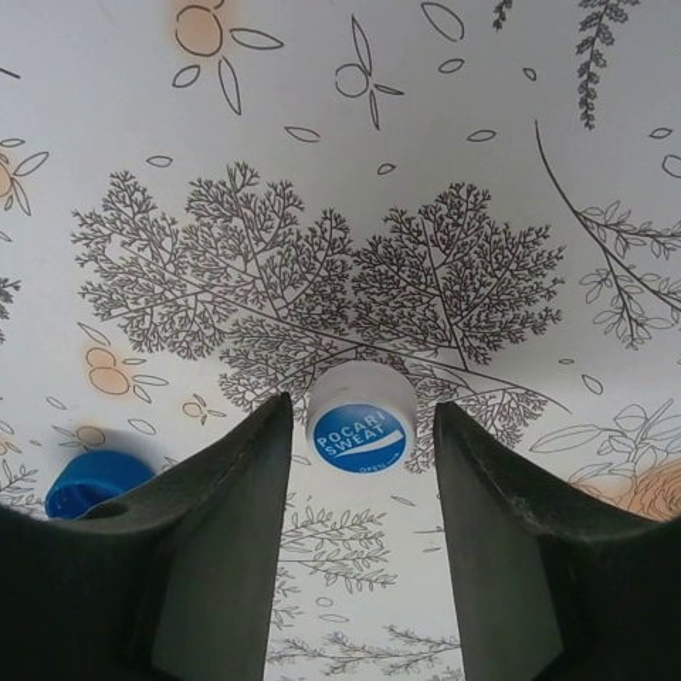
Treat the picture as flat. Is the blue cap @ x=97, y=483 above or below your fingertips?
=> below
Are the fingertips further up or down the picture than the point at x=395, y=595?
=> up
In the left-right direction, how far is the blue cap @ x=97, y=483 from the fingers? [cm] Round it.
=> left 8
